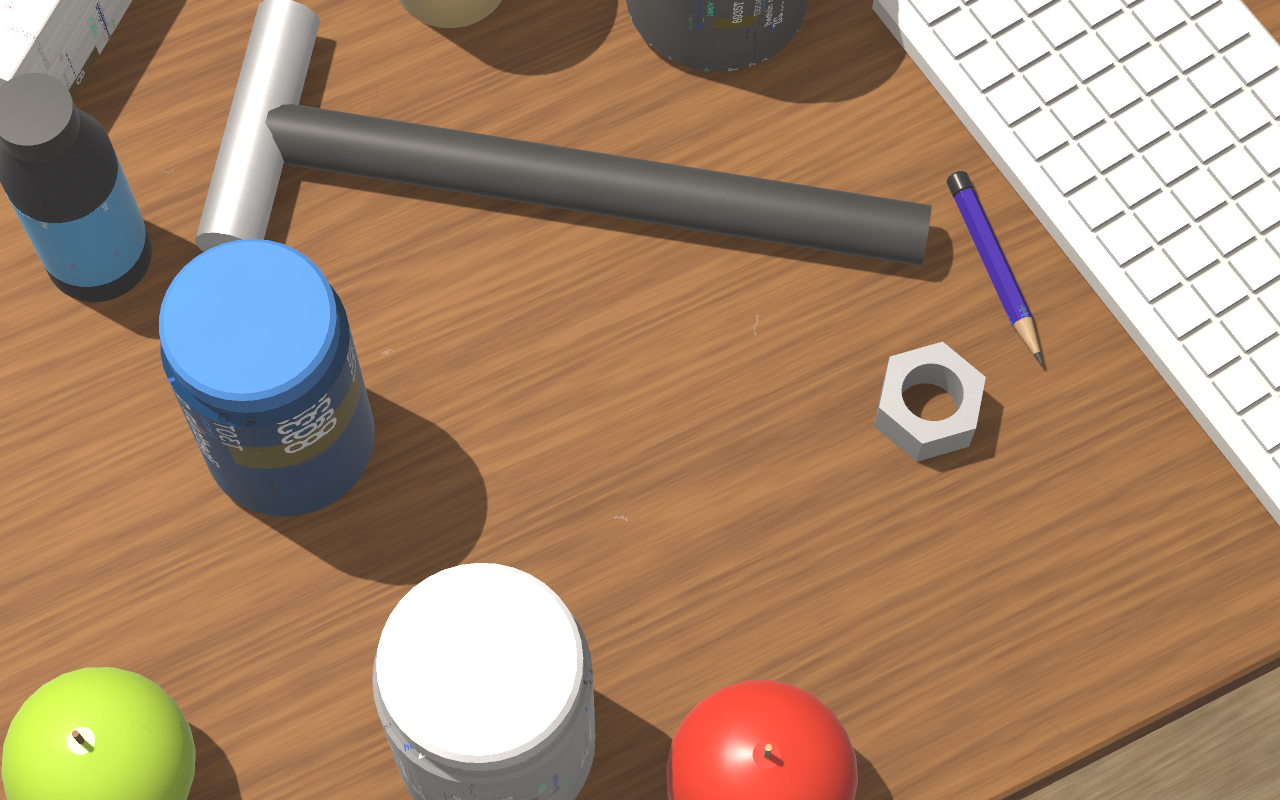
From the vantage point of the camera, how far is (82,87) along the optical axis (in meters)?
1.01

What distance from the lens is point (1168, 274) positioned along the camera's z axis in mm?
966

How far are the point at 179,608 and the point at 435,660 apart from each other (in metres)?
0.17

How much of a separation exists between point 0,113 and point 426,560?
0.762ft

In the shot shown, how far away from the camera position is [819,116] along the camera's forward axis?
3.317ft

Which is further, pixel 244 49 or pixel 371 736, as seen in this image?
pixel 244 49

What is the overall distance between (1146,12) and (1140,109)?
47mm

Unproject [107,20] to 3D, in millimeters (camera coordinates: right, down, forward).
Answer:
(-224, -160, 1013)

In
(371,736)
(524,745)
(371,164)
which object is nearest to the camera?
(524,745)

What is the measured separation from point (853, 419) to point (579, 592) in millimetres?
131

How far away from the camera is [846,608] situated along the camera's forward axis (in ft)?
3.05

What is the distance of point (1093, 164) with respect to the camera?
3.238ft

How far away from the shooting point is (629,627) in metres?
0.93

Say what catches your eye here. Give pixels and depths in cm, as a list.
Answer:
- bottle (70,191): 89.4 cm
- pencil (993,259): 97.7 cm

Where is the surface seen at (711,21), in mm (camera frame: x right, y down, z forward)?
(29, -154, 975)

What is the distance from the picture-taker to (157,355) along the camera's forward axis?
3.175ft

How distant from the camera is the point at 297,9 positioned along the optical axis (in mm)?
1000

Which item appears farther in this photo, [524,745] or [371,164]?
[371,164]
